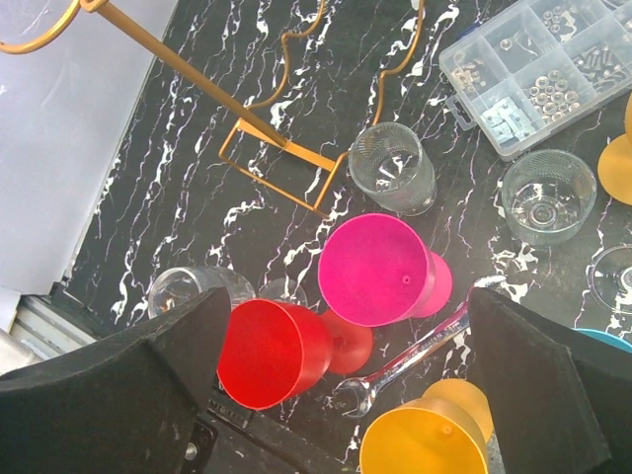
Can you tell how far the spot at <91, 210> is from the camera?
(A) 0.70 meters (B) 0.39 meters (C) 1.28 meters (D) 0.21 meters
A
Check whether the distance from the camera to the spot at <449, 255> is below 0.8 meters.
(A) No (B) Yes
B
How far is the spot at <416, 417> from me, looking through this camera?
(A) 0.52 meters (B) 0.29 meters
B
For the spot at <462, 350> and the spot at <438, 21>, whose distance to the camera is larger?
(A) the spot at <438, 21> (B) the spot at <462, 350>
A
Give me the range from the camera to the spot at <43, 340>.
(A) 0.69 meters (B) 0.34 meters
A
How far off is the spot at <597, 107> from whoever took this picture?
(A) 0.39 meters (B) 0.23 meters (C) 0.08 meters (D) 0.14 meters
A
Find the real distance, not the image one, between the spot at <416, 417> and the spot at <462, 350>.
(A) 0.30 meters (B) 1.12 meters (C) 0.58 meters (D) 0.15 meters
D
